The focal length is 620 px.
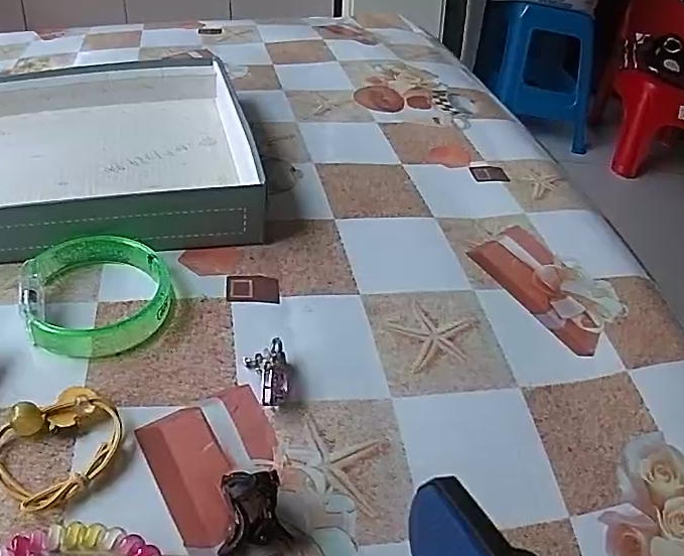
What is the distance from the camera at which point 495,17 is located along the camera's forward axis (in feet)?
5.440

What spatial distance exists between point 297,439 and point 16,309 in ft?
0.493

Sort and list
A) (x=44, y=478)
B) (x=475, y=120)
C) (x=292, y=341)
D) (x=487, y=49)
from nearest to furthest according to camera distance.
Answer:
(x=44, y=478)
(x=292, y=341)
(x=475, y=120)
(x=487, y=49)

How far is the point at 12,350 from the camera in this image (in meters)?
0.246

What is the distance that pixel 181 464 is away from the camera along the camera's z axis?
0.709ft

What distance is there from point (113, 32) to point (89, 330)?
0.507m

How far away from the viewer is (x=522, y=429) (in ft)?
0.828

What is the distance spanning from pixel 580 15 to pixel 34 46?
1.575 meters

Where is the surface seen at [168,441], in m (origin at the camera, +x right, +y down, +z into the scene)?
(-0.064, 0.062, 0.223)

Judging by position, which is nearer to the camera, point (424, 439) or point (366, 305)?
point (424, 439)

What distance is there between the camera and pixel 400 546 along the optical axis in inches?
8.00

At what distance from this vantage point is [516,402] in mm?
263

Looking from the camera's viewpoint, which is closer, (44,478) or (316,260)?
(44,478)

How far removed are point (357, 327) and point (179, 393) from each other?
89 millimetres

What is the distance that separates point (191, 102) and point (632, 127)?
5.427 ft

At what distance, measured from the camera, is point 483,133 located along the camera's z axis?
1.538ft

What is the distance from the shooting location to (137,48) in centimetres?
57.4

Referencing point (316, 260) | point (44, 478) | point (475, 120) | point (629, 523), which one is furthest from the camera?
point (475, 120)

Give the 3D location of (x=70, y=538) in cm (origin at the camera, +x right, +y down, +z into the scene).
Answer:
(-8.6, 8.7, 17.8)

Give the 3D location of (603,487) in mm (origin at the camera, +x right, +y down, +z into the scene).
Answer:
(115, 81, 233)

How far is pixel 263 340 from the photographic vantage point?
0.898ft

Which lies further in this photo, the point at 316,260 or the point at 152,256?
the point at 316,260

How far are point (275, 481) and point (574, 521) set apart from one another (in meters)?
0.120
